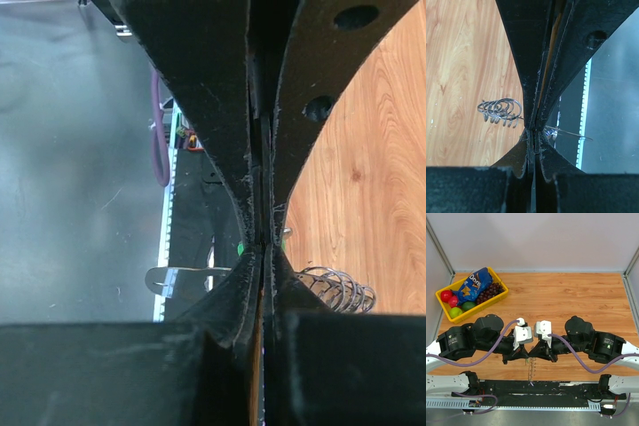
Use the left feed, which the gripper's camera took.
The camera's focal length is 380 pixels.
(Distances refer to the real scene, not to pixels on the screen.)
direct distance pixel x=311, y=25–pixel x=293, y=244:
402 millimetres
viewer distance to pixel x=254, y=294:
94 millimetres
camera-to-pixel x=293, y=244 distance:
451 millimetres
pixel x=172, y=223 vs pixel x=68, y=50 nearer camera:
pixel x=172, y=223
3D distance between pixel x=172, y=223 and pixel x=202, y=61:
421 millimetres
pixel x=202, y=61 depth:
72 millimetres
